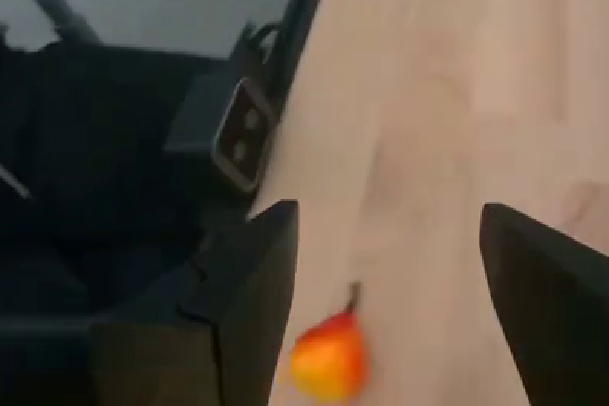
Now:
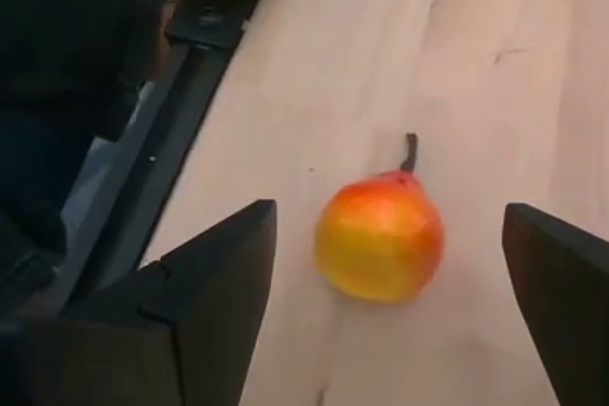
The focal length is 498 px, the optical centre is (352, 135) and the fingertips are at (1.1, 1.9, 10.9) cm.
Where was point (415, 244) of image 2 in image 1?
[347, 367]
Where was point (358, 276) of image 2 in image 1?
[318, 390]
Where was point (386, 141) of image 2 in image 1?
[338, 290]
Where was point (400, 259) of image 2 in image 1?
[340, 378]
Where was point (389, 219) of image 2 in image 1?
[329, 354]
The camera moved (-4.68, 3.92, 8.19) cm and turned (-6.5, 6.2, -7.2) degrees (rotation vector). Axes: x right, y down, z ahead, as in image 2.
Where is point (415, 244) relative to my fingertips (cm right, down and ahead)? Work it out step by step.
In image 1: (347, 367)
Lens distortion: small
With the camera's turn undone = (347, 367) rotated by (6.5, -6.2, 7.2) degrees = (270, 298)
Parallax in x = 270 - 415 = -145 px
Pixels from centre = 270 - 352 = -82 px
Depth = (focal length · move right - pixels from centre · move ahead) / parallax = (498 · (-4.68) - (-82) · 8.19) / (-145) = (-2330.64 - (-671.58)) / (-145) = -1659.06 / (-145) = 11.4 cm
Right of the camera = (x - centre x) · depth / focal length = (415 - 352) · 11.4 / 498 = 1.4 cm
Down from the camera = (y - centre y) · depth / focal length = (244 - 135) · 11.4 / 498 = 2.5 cm
Offset = (right, down, depth) - fingertips = (1.4, 2.5, 11.4) - (1.1, 1.9, 10.9) = (0.3, 0.6, 0.5) cm
Between the fingers? yes
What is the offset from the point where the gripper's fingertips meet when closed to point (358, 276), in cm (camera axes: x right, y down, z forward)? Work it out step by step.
In image 1: (318, 390)
Lens distortion: small
With the camera's turn undone = (318, 390) rotated by (6.5, -6.2, 7.2) degrees = (239, 317)
Parallax in x = 239 - 358 = -119 px
Pixels from centre = 239 - 352 = -113 px
Depth = (focal length · move right - pixels from centre · move ahead) / parallax = (498 · (-4.68) - (-113) · 8.19) / (-119) = (-2330.64 - (-925.47)) / (-119) = -1405.17 / (-119) = 11.8 cm
Right of the camera = (x - centre x) · depth / focal length = (358 - 352) · 11.8 / 498 = 0.1 cm
Down from the camera = (y - centre y) · depth / focal length = (276 - 135) · 11.8 / 498 = 3.3 cm
Offset = (right, down, depth) - fingertips = (0.1, 3.3, 11.8) - (1.1, 1.9, 10.9) = (-1.0, 1.4, 0.9) cm
Between the fingers? maybe
